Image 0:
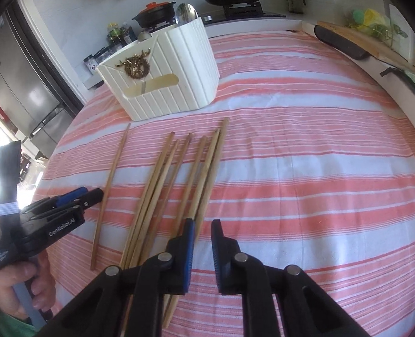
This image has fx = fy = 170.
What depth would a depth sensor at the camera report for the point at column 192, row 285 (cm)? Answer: 11.4 cm or so.
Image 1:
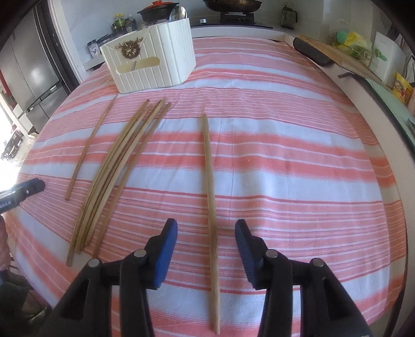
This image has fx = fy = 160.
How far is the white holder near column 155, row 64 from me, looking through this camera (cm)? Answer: About 22.8 cm from the camera.
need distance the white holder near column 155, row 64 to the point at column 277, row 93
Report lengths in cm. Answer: About 21.2 cm.
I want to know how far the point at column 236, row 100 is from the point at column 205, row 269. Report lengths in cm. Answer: I get 21.5 cm.
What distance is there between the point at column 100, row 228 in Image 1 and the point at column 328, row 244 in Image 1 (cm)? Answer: Roughly 22.4 cm.
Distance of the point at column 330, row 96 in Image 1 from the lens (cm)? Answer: I'd say 23.2 cm.
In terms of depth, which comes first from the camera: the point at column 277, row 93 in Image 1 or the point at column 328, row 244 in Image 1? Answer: The point at column 328, row 244 in Image 1 sits closer.
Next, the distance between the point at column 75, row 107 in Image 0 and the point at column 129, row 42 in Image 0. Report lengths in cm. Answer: Roughly 56.9 cm.
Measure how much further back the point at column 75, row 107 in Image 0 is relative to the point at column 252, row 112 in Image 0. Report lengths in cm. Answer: The point at column 75, row 107 in Image 0 is farther by 47.3 cm.
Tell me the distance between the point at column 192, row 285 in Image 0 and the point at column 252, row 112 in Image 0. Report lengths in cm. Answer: Straight line: 20.1 cm.
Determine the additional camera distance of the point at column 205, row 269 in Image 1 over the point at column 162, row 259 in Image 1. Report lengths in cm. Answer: Something like 3.6 cm.
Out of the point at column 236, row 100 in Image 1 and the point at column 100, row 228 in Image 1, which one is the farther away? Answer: The point at column 236, row 100 in Image 1, by depth.
